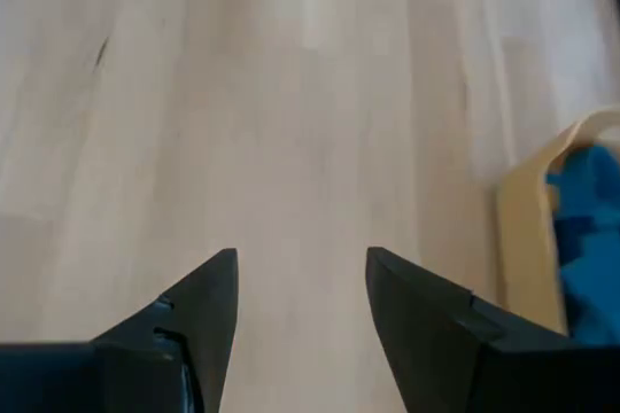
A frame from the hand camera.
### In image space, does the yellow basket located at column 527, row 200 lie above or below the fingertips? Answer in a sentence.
In the camera image, the yellow basket located at column 527, row 200 is above the fingertips.

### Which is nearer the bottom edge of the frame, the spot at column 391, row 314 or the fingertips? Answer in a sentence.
The spot at column 391, row 314 is nearer the bottom of the frame than the fingertips.

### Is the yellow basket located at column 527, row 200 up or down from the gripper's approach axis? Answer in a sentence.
You'd move down.

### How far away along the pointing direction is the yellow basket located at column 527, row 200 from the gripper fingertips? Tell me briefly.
Close to 138 millimeters.

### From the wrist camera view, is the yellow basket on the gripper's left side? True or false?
False.

